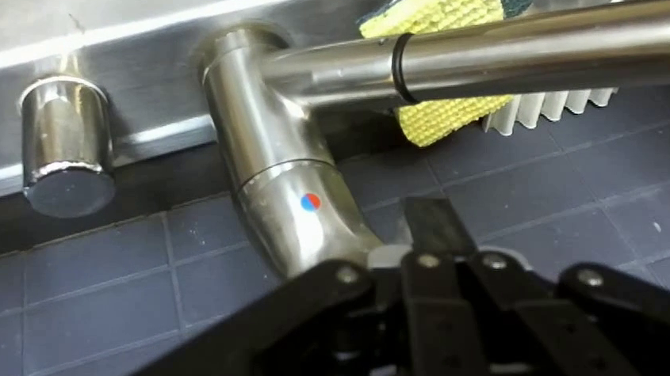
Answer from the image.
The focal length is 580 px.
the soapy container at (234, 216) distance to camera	soapy container not found
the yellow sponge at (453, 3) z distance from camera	30 centimeters
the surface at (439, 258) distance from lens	13 centimeters
